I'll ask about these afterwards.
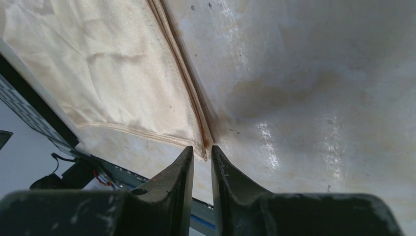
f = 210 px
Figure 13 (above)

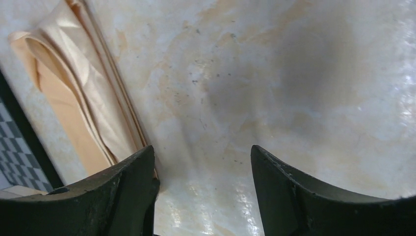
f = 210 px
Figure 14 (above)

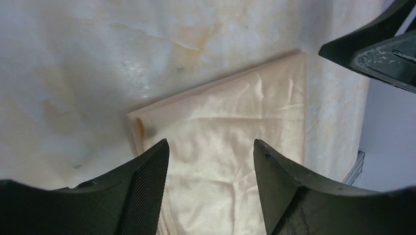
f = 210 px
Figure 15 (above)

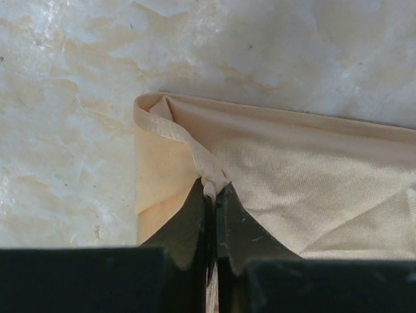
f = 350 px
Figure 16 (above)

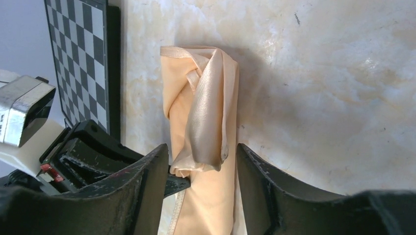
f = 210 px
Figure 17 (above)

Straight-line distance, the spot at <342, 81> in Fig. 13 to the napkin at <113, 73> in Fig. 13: 170 millimetres.
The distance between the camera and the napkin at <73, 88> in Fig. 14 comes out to 271 millimetres.
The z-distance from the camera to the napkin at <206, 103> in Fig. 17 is 144 millimetres.
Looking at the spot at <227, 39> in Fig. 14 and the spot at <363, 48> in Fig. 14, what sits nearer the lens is the spot at <363, 48> in Fig. 14.
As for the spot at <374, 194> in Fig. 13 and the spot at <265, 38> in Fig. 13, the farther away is the spot at <374, 194> in Fig. 13.
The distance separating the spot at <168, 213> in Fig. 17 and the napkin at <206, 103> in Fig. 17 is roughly 224 millimetres.
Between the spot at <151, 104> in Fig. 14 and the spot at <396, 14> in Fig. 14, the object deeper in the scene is the spot at <151, 104> in Fig. 14.
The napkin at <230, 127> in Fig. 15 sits 228 millimetres from the camera.
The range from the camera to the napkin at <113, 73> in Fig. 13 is 184 millimetres.
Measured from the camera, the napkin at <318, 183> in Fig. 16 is 181 millimetres away.
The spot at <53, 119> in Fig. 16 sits 191 millimetres from the camera.
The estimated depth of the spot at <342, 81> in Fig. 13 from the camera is 87 millimetres.
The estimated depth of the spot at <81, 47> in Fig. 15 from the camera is 124 millimetres.
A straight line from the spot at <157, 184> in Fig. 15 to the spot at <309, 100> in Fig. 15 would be 297 millimetres long.
